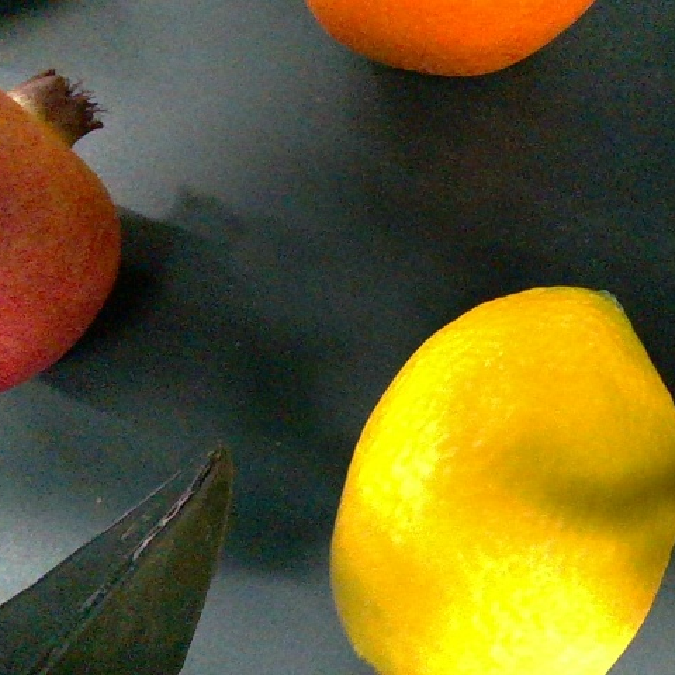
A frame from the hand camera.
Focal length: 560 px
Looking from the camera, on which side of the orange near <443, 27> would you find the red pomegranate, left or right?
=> left
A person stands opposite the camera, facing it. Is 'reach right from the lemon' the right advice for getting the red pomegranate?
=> yes
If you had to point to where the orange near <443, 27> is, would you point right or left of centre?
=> right
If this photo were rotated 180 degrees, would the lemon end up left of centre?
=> yes
